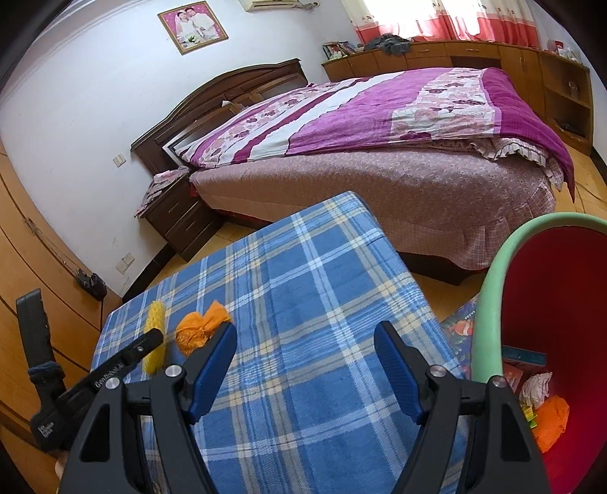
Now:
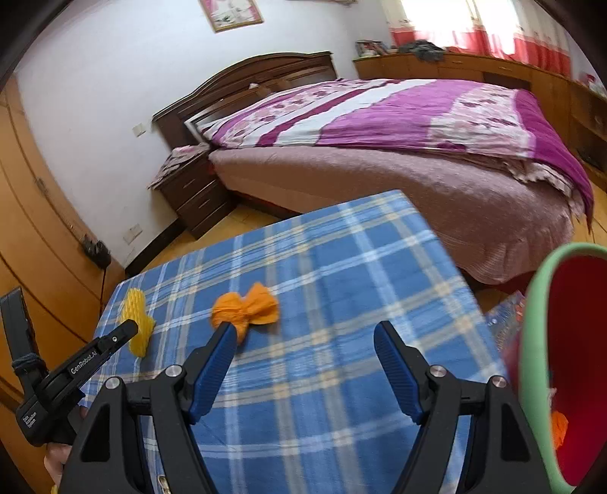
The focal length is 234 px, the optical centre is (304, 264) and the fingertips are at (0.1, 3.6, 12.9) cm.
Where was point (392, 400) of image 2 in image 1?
[331, 406]
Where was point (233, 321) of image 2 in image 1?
[193, 338]
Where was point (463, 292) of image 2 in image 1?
[409, 289]
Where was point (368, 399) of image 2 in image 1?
[307, 404]
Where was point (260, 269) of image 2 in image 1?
[221, 288]
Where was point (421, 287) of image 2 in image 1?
[365, 289]
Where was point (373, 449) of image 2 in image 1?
[315, 453]
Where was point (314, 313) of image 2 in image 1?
[262, 325]
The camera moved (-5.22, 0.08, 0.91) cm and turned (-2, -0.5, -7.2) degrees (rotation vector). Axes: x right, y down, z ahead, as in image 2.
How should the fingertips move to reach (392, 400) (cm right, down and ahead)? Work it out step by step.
Same point in image 1: (331, 406)
Lens distortion: too large to triangulate
Depth ≈ 13.2 cm
Right of the camera ≈ 6.0 cm
Down from the camera ≈ 9.3 cm
From the fingertips = (right, down, depth) − fingertips = (6.0, 9.3, 13.2) − (0.1, 3.6, 12.9) = (5.9, 5.7, 0.3) cm
If I closed now, would that point be between the fingertips? no
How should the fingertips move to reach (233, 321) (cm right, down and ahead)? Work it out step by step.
Same point in image 1: (193, 338)
Lens distortion: too large to triangulate
Depth ≈ 20.2 cm
Right of the camera ≈ -6.5 cm
Down from the camera ≈ 5.2 cm
From the fingertips = (right, down, depth) − fingertips = (-6.5, 5.2, 20.2) − (0.1, 3.6, 12.9) = (-6.6, 1.6, 7.3) cm
If I closed now, would that point be between the fingertips? no
